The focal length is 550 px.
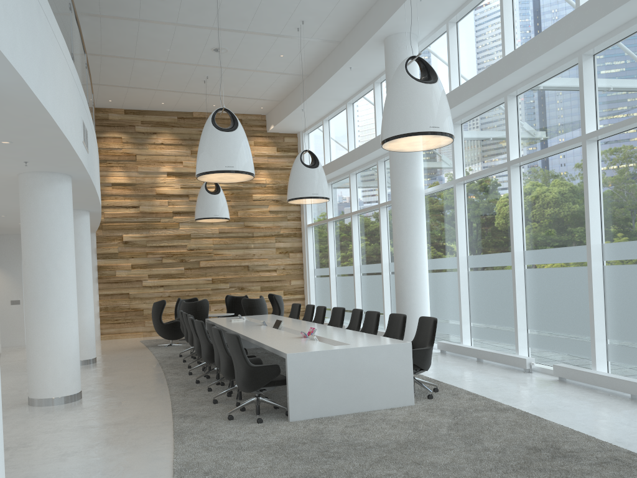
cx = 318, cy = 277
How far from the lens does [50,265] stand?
7.32m

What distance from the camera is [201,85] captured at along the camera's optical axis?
47.5 ft

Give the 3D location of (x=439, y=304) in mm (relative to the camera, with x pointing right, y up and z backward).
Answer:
(2431, -551, -11082)

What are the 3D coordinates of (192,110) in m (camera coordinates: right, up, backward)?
(-3.78, 5.00, -16.56)

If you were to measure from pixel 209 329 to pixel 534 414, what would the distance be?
424 centimetres

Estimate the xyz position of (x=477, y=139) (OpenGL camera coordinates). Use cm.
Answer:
(277, 241, -963)

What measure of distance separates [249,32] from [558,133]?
683 cm

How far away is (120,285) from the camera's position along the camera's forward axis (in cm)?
1608

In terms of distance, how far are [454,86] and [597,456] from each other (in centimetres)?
751

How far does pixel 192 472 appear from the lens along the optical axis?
4.46 meters

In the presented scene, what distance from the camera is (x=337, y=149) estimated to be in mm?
15569

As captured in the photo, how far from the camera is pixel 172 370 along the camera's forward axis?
974 centimetres

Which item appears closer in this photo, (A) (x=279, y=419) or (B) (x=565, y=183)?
(A) (x=279, y=419)

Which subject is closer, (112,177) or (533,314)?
(533,314)

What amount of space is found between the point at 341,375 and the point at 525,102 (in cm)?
525

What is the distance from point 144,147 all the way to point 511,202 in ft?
37.8

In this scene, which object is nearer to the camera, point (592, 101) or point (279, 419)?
point (279, 419)

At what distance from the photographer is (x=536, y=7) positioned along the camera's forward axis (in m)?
8.05

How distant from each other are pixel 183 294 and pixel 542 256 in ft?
36.6

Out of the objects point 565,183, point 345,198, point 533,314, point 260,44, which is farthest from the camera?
point 345,198

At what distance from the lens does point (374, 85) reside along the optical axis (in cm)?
1304

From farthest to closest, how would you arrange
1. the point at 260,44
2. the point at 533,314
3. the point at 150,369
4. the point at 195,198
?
the point at 195,198
the point at 260,44
the point at 150,369
the point at 533,314

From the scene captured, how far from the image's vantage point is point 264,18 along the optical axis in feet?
35.9
